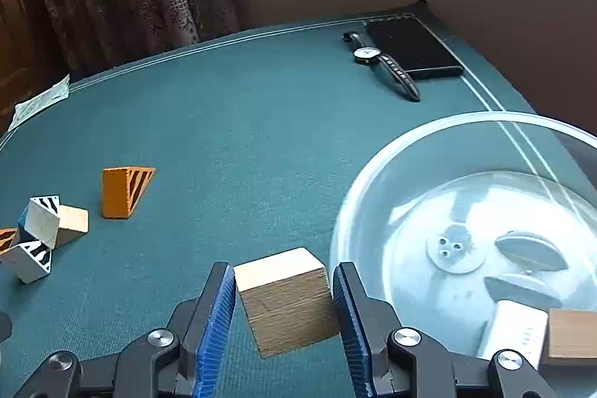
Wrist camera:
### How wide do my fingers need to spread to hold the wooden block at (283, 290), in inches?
approximately 1.1 in

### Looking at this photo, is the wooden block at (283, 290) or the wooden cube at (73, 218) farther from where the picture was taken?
the wooden cube

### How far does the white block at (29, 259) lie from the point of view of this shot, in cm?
approximately 21.3 cm

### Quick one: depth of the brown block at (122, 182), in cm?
approximately 26.0 cm

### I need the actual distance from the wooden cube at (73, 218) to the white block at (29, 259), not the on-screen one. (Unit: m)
approximately 0.057 m

